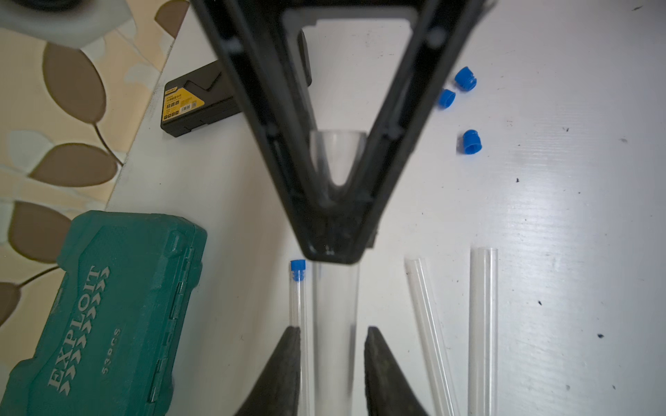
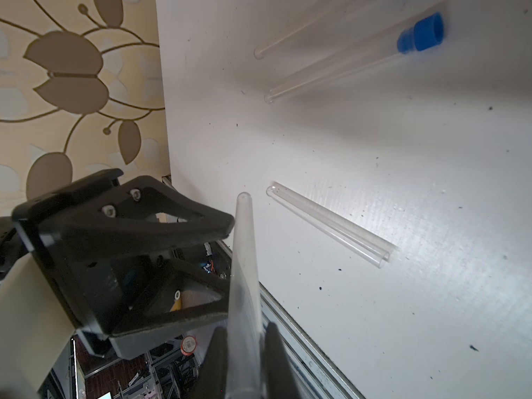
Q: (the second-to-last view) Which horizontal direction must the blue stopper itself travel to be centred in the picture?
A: left
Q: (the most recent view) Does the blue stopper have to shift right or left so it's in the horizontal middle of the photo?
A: left
